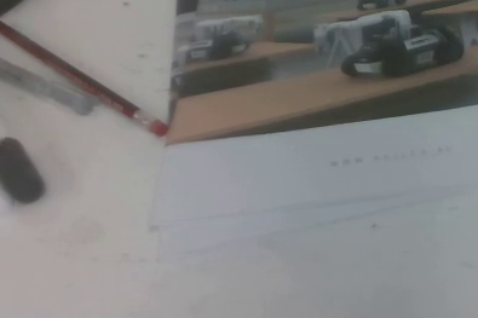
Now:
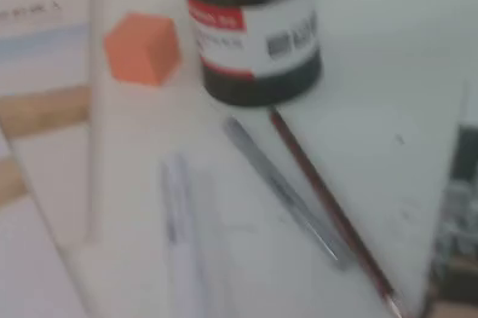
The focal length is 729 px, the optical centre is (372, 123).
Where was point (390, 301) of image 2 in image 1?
[137, 117]
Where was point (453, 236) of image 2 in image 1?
[186, 52]
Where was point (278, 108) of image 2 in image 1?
[1, 18]
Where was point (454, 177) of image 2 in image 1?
[181, 12]
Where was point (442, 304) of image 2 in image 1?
[182, 100]
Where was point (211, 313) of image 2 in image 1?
out of view
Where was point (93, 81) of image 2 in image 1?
out of view
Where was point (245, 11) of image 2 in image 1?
out of view
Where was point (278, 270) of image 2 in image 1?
[24, 134]
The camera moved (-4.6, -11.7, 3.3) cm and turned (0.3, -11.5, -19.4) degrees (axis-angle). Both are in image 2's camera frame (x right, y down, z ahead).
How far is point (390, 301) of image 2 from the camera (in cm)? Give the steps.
Same point in image 1: (137, 117)
Lens distortion: small
Corrected for the turn = (137, 117) rotated by (-0.3, 11.5, 19.4) degrees = (302, 70)
Parallax in y = 70 - 301 = -231 px
Pixels from centre = 70 - 123 = -53 px
Depth = (focal length * move down - pixels from centre * move ahead) / parallax = (729 * (-11.7) - (-53) * 3.3) / (-231) = (-8529.3 - (-174.9)) / (-231) = -8354.4 / (-231) = 36.2 cm
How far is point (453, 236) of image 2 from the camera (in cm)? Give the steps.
Same point in image 1: (186, 52)
Lens distortion: small
Corrected for the turn = (186, 52) rotated by (-0.3, 11.5, 19.4) degrees = (366, 26)
Parallax in y = 26 - 236 = -210 px
Pixels from centre = 26 - 123 = -97 px
Depth = (focal length * move down - pixels from centre * move ahead) / parallax = (729 * (-11.7) - (-97) * 3.3) / (-210) = (-8529.3 - (-320.1)) / (-210) = -8209.2 / (-210) = 39.1 cm
